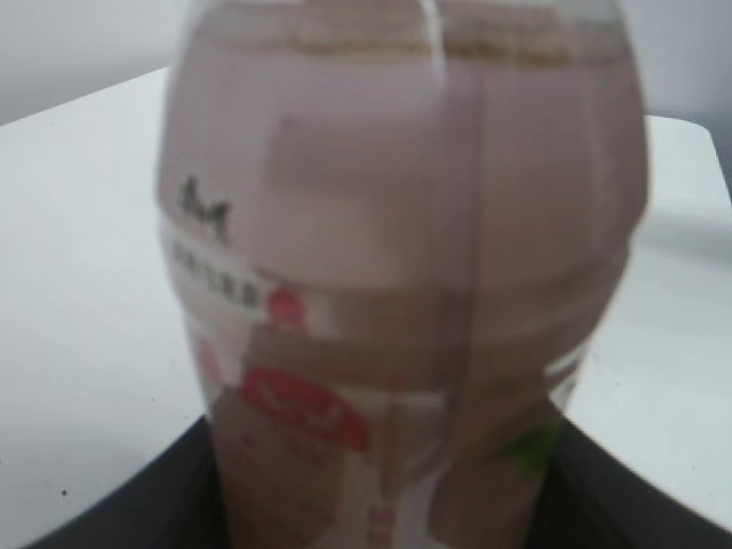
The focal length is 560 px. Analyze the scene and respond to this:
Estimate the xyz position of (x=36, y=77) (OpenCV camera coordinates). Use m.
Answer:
(-0.273, -0.149, 0.464)

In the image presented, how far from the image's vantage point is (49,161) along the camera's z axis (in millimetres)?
344

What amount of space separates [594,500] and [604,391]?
6.55 inches

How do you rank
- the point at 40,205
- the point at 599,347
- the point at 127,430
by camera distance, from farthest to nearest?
1. the point at 40,205
2. the point at 599,347
3. the point at 127,430

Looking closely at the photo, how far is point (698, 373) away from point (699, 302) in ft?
0.159

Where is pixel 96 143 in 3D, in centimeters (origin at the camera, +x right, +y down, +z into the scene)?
(-17.9, -7.6, 37.1)

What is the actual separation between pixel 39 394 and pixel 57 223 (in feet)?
0.383

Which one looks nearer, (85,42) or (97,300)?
(97,300)

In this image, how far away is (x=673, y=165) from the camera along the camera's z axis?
37.1 centimetres

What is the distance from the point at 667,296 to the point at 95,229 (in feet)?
0.944

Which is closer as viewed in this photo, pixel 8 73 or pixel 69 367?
pixel 69 367

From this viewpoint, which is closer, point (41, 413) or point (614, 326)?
point (41, 413)

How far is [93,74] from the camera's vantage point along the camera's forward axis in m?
0.485

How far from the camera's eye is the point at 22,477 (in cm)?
18.2

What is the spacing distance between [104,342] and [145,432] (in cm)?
5.2

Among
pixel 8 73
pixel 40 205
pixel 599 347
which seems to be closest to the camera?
pixel 599 347

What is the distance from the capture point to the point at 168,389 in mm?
217

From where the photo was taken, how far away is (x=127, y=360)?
0.742 ft

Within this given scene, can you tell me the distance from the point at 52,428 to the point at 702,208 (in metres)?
0.345

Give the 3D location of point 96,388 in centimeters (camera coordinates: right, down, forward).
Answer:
(-10.3, 4.9, 21.4)

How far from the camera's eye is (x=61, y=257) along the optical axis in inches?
10.74

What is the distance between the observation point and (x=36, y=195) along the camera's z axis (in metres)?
0.313

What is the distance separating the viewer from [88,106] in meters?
0.415
